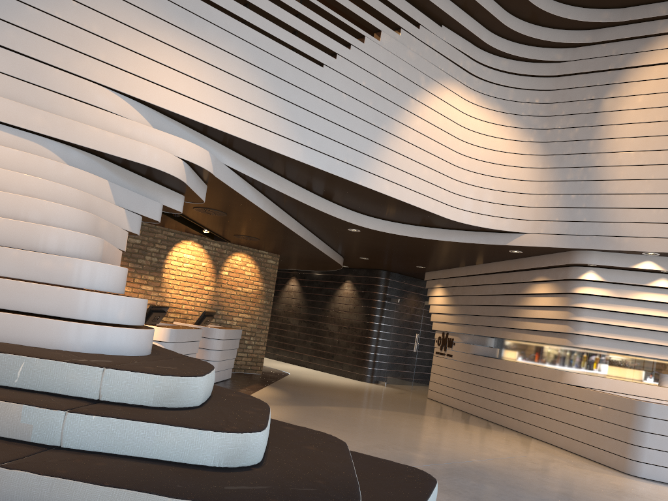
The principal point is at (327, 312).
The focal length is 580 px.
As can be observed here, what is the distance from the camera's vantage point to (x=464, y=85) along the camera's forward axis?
7.65m

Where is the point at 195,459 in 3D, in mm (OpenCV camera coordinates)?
(-588, 654, 2562)

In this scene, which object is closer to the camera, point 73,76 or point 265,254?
point 73,76

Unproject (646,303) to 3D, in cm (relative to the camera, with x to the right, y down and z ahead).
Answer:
(417, -12, 752)

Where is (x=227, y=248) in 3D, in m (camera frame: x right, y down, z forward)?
(-1.96, -1.25, 11.25)

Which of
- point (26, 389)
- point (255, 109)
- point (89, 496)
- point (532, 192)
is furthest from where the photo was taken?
point (532, 192)

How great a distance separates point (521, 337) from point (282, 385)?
169 inches

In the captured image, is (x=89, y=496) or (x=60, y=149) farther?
(x=60, y=149)

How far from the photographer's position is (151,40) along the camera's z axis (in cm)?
480

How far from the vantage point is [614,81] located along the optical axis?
7.39 metres

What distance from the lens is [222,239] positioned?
36.2 feet

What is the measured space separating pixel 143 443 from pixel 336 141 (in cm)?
458

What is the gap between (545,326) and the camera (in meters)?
8.59

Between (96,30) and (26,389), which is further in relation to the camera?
(96,30)

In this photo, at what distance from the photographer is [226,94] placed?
5.31 m

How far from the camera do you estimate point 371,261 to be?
12306 mm

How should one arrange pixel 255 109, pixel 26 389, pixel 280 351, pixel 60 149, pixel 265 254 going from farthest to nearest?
1. pixel 280 351
2. pixel 265 254
3. pixel 255 109
4. pixel 60 149
5. pixel 26 389

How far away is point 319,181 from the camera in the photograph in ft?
22.0

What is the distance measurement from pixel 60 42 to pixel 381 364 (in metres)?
10.5

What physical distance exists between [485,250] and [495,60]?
2658mm

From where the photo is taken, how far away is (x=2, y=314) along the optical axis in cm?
310

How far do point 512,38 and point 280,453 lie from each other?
6.97 meters

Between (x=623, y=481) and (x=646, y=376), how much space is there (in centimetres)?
215
